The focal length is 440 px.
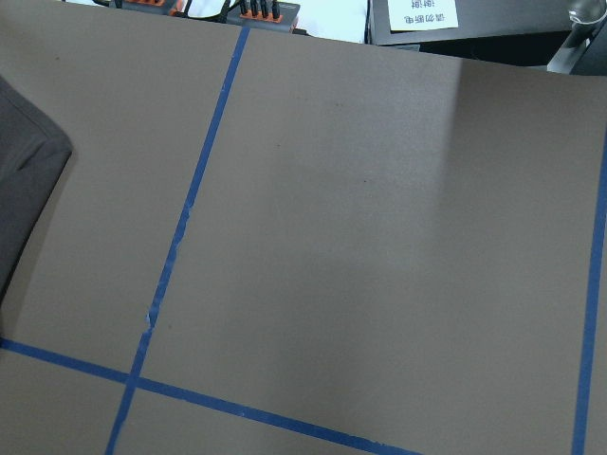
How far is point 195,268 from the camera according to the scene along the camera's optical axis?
0.444 m

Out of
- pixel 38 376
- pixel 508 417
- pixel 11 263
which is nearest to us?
pixel 508 417

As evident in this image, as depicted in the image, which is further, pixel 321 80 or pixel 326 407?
pixel 321 80

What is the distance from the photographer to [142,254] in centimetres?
45.3

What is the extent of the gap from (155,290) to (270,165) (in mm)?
174

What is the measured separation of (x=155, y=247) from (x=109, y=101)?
0.610 feet

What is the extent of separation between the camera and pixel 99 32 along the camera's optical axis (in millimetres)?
528

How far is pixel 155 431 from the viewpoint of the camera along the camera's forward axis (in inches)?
16.06

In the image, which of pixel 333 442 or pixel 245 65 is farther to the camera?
pixel 245 65

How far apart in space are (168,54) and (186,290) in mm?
277

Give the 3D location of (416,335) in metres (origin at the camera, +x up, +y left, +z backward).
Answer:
(-0.102, -0.104, -0.408)

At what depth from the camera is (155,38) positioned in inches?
20.40

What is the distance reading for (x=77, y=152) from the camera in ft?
1.612

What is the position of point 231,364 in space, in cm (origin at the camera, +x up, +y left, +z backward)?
(-13.2, 6.9, -41.7)

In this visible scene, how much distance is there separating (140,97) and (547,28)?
480 millimetres

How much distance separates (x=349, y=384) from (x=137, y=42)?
1.478 feet

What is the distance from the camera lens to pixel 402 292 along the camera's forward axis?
0.420m

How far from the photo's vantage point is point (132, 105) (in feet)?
1.637

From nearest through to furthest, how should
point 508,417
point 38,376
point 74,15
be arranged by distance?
point 508,417
point 38,376
point 74,15

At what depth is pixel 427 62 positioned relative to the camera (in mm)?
478

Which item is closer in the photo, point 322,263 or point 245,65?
point 322,263

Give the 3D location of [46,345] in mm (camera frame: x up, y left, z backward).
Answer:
(-120, 258, -438)

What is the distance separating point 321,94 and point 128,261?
0.271m
